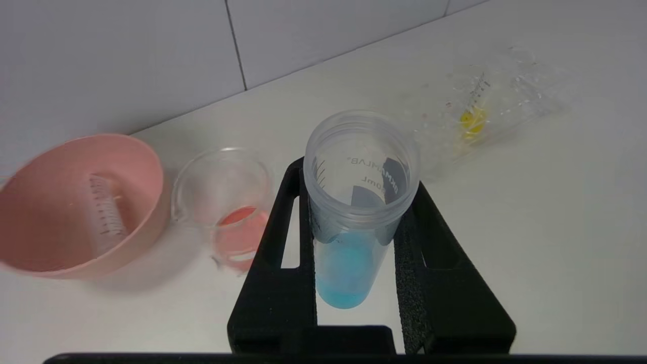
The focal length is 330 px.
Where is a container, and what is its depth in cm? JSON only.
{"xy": [362, 158], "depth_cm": 11.8}
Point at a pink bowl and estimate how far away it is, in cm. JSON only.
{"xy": [46, 243], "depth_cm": 31.6}
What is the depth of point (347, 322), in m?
0.31
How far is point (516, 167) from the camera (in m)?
0.41
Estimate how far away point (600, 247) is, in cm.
35.2
